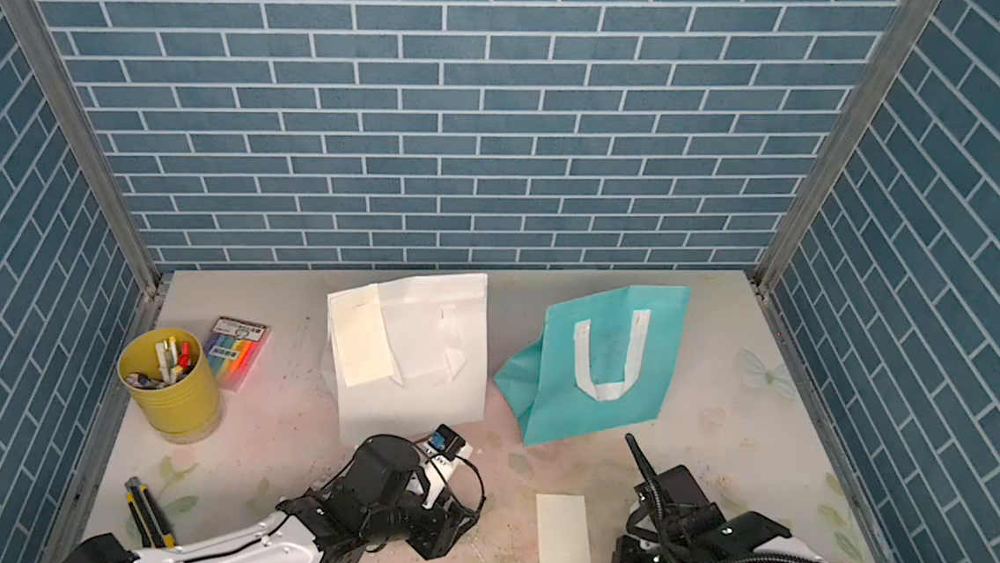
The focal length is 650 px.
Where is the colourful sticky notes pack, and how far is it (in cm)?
(233, 347), 111.0 cm
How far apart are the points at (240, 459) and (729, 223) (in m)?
0.945
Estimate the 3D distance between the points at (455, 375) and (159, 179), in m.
0.610
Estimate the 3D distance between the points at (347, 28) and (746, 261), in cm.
85.7
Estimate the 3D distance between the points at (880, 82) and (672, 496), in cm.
72.4
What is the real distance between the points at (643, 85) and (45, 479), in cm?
105.6
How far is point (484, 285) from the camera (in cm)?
91.6
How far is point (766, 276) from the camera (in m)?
1.251
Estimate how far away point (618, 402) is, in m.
0.969
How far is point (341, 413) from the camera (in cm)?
93.6
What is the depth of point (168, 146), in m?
1.051
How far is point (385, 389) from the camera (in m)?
0.932
